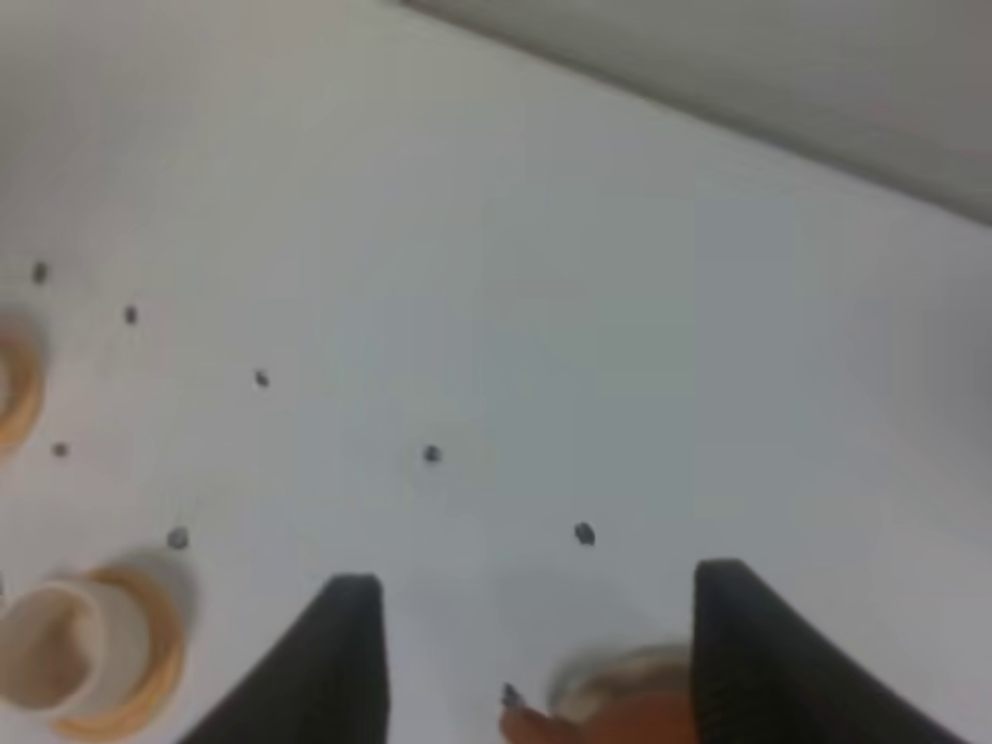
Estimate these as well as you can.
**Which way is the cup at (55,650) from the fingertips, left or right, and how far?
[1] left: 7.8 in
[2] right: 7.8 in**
1

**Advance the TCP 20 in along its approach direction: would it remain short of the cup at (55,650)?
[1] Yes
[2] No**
2

